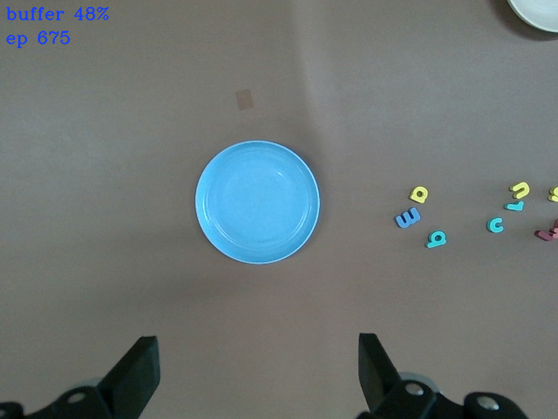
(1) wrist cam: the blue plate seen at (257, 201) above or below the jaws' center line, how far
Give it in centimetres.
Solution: Up by 4.7 centimetres.
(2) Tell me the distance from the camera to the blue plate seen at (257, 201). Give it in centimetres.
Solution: 55.7 centimetres.
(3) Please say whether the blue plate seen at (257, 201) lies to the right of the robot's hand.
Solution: No.
